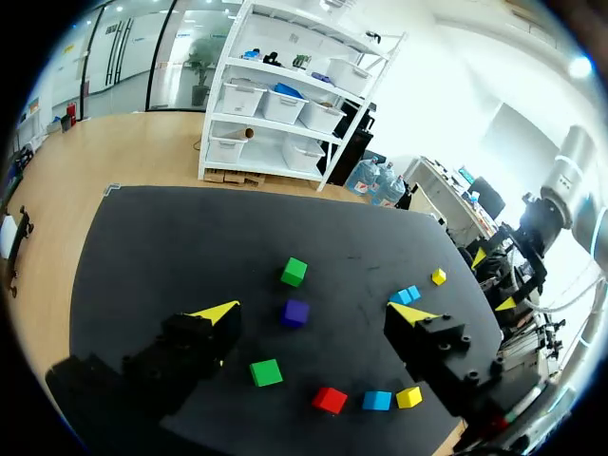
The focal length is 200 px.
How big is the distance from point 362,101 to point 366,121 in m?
0.52

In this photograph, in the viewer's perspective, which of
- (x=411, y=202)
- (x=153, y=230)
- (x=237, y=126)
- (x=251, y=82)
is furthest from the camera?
(x=411, y=202)

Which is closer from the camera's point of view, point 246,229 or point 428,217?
point 246,229

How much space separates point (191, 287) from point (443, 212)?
3518 millimetres

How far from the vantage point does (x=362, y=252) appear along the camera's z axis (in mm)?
441

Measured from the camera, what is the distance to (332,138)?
1.55 meters

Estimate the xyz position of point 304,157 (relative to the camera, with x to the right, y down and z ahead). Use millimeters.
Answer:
(-74, -651, 1654)

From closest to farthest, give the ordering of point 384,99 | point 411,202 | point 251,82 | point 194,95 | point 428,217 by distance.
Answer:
1. point 428,217
2. point 251,82
3. point 411,202
4. point 384,99
5. point 194,95

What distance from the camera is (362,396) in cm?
22.0

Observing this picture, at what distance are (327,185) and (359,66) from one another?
4.394 ft

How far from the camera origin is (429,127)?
2284 mm

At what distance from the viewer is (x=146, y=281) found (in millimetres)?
207

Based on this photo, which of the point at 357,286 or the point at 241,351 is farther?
the point at 357,286

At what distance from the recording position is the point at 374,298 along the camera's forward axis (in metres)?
0.36

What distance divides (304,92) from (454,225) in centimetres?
287.5

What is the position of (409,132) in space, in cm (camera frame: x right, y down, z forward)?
(136.8, -140.7, 233.1)

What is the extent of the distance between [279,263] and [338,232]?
174mm

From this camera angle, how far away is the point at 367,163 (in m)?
2.06

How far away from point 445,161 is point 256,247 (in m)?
3.58

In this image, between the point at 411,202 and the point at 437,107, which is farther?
the point at 437,107

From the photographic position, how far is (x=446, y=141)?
8.090 ft

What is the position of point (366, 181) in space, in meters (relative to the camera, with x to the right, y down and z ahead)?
(0.600, -0.566, 2.152)

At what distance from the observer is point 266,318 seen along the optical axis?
260mm
